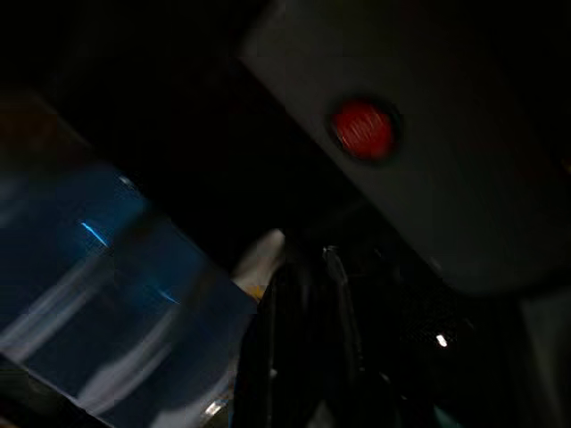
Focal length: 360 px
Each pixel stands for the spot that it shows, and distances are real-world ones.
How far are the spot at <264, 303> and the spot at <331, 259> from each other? Around 0.024 m, point to point.
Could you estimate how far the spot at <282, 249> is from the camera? That's 0.471 m.
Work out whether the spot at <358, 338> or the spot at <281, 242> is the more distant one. The spot at <281, 242> is the farther one.
